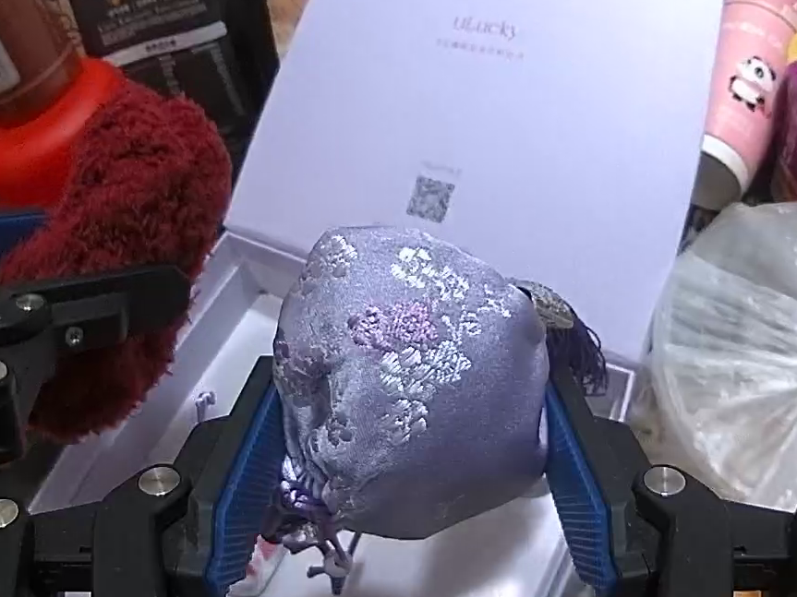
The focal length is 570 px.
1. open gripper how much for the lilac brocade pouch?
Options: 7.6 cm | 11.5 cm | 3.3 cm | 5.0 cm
5.0 cm
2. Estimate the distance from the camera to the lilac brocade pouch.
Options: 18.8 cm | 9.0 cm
9.0 cm
